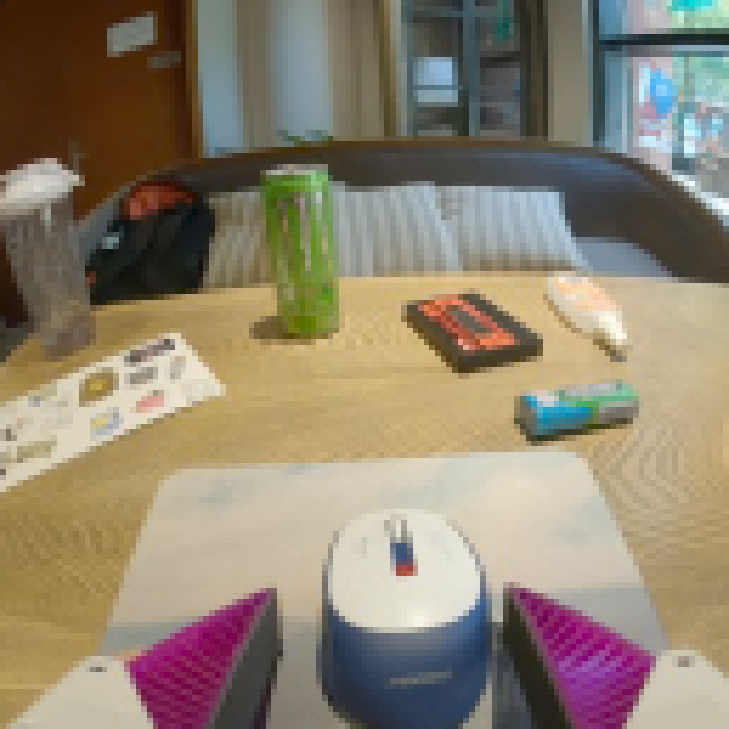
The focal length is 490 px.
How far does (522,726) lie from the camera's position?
145mm

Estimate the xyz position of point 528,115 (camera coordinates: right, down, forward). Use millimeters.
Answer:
(889, -1400, 2390)

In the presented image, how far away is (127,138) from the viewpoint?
2.579 m

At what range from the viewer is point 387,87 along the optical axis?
2.326m

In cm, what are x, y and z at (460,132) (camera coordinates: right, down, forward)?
(47.8, -119.6, 230.6)

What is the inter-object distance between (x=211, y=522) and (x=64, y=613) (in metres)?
0.103

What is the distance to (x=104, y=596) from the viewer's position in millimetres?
213

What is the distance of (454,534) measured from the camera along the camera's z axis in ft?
0.636

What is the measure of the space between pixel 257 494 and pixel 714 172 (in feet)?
6.368

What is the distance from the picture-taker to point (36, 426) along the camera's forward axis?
0.360 meters

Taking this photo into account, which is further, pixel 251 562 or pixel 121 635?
pixel 251 562

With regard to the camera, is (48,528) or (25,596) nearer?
(25,596)

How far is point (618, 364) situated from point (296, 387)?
0.881ft

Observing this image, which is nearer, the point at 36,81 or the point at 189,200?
the point at 189,200

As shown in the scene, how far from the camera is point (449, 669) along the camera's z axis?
0.472ft

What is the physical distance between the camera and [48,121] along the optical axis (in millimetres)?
2414

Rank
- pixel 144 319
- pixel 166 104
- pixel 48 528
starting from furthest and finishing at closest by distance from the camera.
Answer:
pixel 166 104 > pixel 144 319 > pixel 48 528

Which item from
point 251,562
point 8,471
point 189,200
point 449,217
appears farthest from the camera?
point 189,200

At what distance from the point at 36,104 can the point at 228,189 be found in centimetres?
229.7

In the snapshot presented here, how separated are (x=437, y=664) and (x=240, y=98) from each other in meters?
3.008

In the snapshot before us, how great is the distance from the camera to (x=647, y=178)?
3.998ft

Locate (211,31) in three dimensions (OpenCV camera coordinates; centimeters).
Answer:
(-90.8, -199.6, 231.7)

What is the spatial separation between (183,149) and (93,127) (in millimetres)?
669
